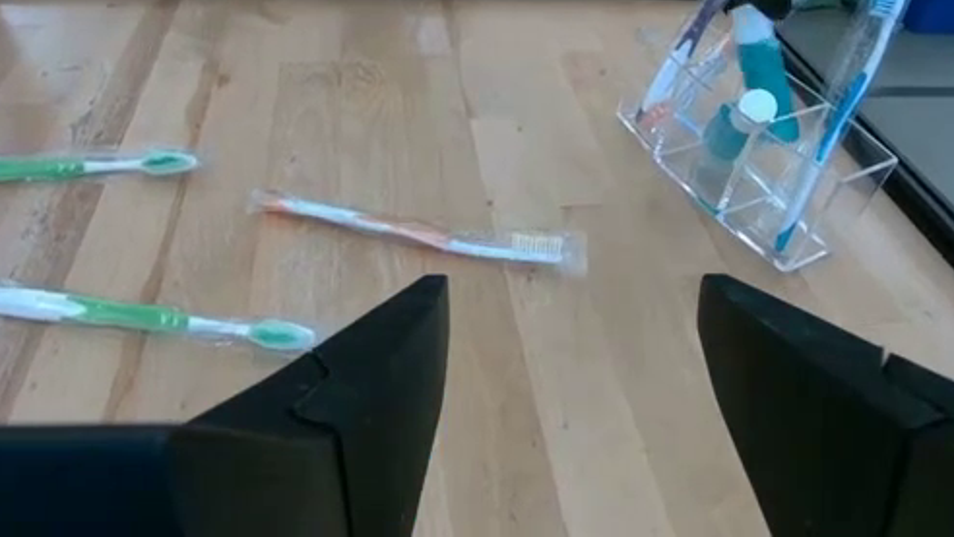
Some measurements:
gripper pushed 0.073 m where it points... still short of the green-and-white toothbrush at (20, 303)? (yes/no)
yes
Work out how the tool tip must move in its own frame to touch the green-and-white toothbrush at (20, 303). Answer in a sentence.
It's 0.256 m to the left, 0.105 m down and 0.173 m forward in the gripper's frame.
